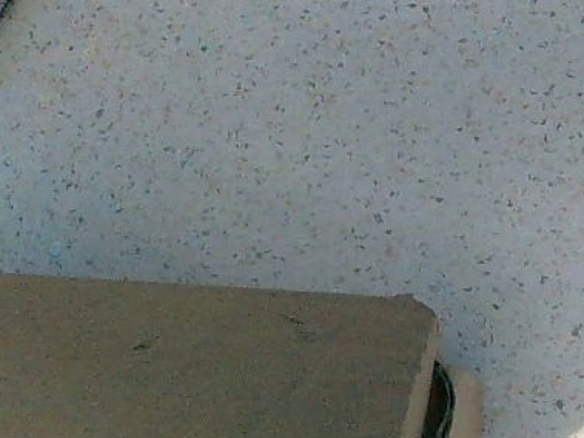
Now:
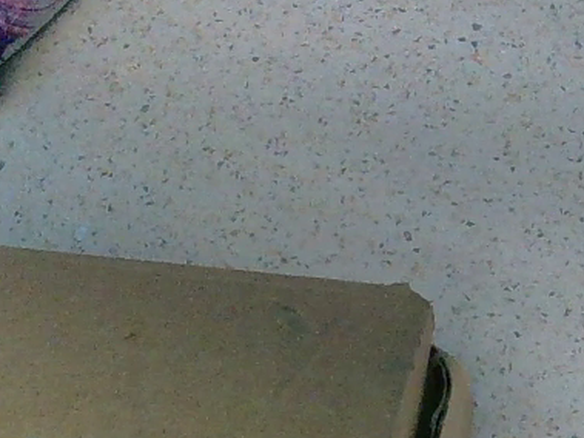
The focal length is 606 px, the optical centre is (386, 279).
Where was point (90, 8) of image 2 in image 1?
[27, 11]
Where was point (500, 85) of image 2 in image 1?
[456, 51]
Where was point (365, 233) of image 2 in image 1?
[336, 220]
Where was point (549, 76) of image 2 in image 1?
[505, 36]
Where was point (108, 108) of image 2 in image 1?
[63, 116]
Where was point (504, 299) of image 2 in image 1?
[480, 273]
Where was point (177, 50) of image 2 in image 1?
[124, 47]
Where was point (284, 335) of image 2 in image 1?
moved
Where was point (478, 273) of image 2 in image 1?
[452, 249]
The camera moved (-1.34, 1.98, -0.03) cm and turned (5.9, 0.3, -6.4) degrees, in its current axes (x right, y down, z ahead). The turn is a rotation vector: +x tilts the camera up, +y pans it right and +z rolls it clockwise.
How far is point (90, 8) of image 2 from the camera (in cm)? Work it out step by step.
Match in image 1: (27, 11)
Lens distortion: small
Corrected for the turn = (27, 11) rotated by (-5.9, -0.3, 6.4) degrees = (65, 45)
Parallax in y = 45 - 8 = 37 px
Pixels from centre = 45 - 279 = -234 px
Depth = (focal length × move down - pixels from centre × move ahead) / parallax = (606 × 1.98 - (-234) × (-0.03)) / 37 = (1199.88 - 7.02) / 37 = 1192.86 / 37 = 32.2 cm
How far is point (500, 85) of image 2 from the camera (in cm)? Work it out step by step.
Match in image 1: (456, 51)
Lens distortion: small
Corrected for the turn = (456, 51) rotated by (-5.9, -0.3, 6.4) degrees = (471, 128)
Parallax in y = 128 - 85 = 43 px
Pixels from centre = 128 - 279 = -151 px
Depth = (focal length × move down - pixels from centre × move ahead) / parallax = (606 × 1.98 - (-151) × (-0.03)) / 43 = (1199.88 - 4.53) / 43 = 1195.35 / 43 = 27.8 cm
